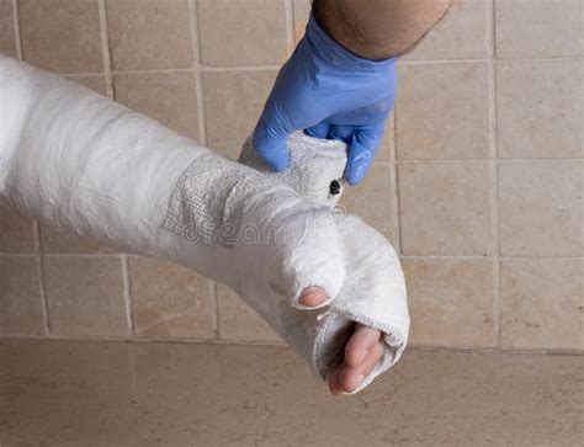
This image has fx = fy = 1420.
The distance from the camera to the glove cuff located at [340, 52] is one hundred fifteen centimetres.
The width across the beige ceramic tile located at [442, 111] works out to eleven centimetres.
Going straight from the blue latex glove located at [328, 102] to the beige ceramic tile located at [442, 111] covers forty-five centimetres.
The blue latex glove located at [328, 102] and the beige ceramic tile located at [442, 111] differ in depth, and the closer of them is the blue latex glove.
